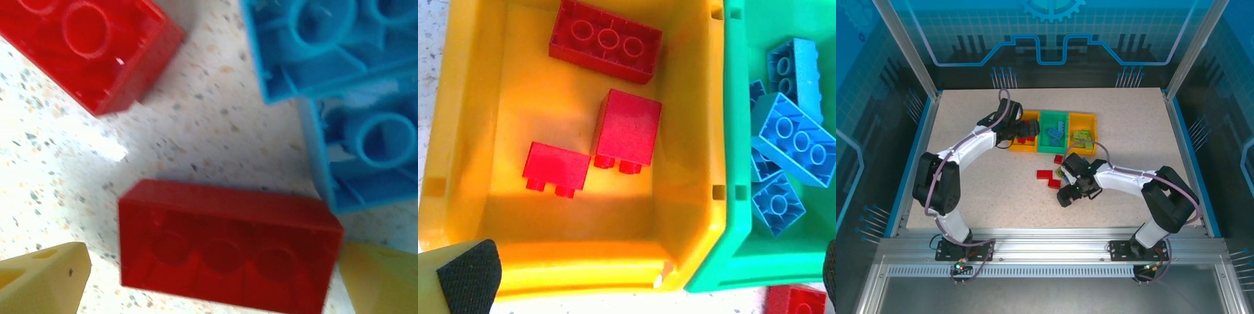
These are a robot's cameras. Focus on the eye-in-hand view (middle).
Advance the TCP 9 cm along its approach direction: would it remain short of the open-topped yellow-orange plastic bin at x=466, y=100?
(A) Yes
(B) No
B
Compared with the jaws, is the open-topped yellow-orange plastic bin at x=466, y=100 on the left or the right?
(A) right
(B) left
B
